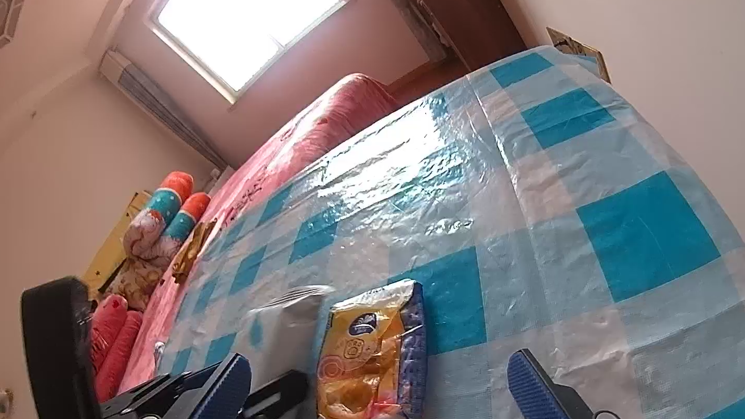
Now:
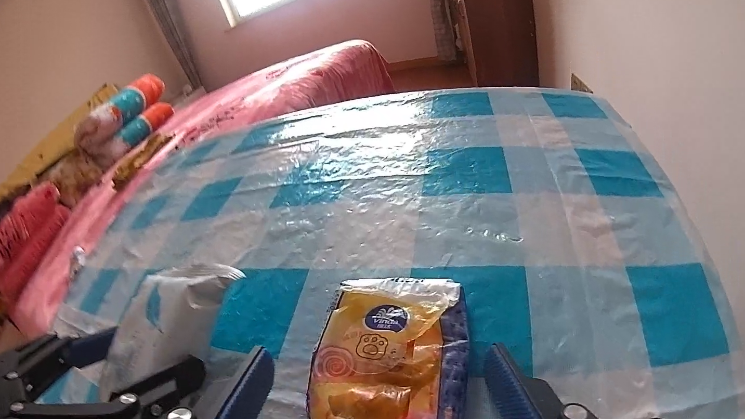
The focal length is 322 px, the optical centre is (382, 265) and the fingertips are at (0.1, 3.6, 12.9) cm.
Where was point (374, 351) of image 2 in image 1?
[355, 351]
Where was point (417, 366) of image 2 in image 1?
[384, 355]
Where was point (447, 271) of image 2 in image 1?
[412, 272]
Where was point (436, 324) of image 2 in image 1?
[397, 318]
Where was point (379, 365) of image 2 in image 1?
[359, 361]
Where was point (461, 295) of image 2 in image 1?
[415, 289]
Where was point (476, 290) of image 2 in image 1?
[436, 280]
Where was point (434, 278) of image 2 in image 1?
[395, 282]
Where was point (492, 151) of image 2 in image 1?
[447, 149]
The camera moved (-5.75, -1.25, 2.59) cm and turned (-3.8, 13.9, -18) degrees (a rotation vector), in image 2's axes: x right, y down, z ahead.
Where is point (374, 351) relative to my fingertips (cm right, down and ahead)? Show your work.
In image 1: (355, 351)
Lens distortion: small
With the camera's turn undone = (355, 351) rotated by (3.8, -13.9, 18) degrees = (252, 308)
Parallax in x = 252 - 374 = -122 px
Pixels from centre = 252 - 382 = -130 px
Depth = (focal length × move right - pixels from centre × move ahead) / parallax = (322 × (-5.75) - (-130) × 2.59) / (-122) = (-1851.5 - (-336.7)) / (-122) = -1514.8 / (-122) = 12.4 cm
Right of the camera = (x - centre x) × depth / focal length = (374 - 382) × 12.4 / 322 = -0.3 cm
Down from the camera = (y - centre y) × depth / focal length = (351 - 265) × 12.4 / 322 = 3.3 cm
From the fingertips = (right, down, depth) - fingertips = (-0.3, 3.3, 12.4) - (0.1, 3.6, 12.9) = (-0.4, -0.3, -0.5) cm
Between the fingers? yes
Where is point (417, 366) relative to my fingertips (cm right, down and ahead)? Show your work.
In image 1: (384, 355)
Lens distortion: small
With the camera's turn undone = (384, 355) rotated by (3.8, -13.9, 18) degrees = (281, 319)
Parallax in x = 281 - 417 = -136 px
Pixels from centre = 281 - 382 = -101 px
Depth = (focal length × move right - pixels from centre × move ahead) / parallax = (322 × (-5.75) - (-101) × 2.59) / (-136) = (-1851.5 - (-261.59)) / (-136) = -1589.91 / (-136) = 11.7 cm
Right of the camera = (x - centre x) × depth / focal length = (417 - 382) × 11.7 / 322 = 1.3 cm
Down from the camera = (y - centre y) × depth / focal length = (366 - 265) × 11.7 / 322 = 3.7 cm
From the fingertips = (right, down, depth) - fingertips = (1.3, 3.7, 11.7) - (0.1, 3.6, 12.9) = (1.2, 0.1, -1.2) cm
Between the fingers? yes
